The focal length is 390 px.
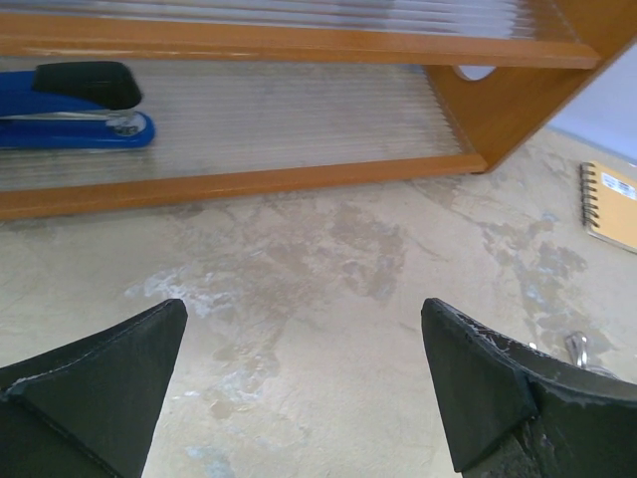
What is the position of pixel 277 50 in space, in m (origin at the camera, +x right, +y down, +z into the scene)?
(-0.024, -0.100, 0.201)

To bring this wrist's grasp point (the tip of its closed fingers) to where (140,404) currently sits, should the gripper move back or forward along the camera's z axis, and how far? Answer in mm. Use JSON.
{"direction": "back", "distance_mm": 36}

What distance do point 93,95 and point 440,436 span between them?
1.191 ft

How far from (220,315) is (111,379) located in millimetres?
199

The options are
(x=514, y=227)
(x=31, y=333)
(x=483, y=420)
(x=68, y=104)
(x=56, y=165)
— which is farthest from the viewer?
(x=514, y=227)

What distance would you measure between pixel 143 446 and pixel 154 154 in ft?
0.890

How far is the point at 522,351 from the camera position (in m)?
0.094

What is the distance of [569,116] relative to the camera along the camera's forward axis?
51.4cm

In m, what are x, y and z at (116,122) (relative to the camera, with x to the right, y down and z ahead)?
(-0.167, -0.097, 0.310)

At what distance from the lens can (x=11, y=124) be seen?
0.944 feet

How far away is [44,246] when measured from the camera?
0.917 feet

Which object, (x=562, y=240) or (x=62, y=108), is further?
(x=562, y=240)

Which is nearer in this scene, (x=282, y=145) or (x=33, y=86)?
(x=33, y=86)

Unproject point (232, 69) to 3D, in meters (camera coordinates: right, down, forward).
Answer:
(-0.093, -0.177, 0.395)

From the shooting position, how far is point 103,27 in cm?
17.6

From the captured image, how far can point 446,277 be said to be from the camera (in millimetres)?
358

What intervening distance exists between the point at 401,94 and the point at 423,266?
21.2cm

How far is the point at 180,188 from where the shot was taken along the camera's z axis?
0.995 ft

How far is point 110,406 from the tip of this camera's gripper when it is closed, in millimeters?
71

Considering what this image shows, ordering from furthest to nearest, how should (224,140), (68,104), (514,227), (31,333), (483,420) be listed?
(514,227) > (224,140) > (68,104) > (31,333) > (483,420)

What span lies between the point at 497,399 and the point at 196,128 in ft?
1.107

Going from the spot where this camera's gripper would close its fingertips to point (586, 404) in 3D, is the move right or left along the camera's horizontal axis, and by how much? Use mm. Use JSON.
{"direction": "right", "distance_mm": 49}

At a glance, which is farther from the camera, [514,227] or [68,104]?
[514,227]

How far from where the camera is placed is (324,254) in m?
0.336

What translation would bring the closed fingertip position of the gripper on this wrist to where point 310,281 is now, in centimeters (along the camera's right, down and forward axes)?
(-0.3, 0.7, 17.3)

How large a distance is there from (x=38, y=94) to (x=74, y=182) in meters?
0.065

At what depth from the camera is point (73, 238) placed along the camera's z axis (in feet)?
0.941
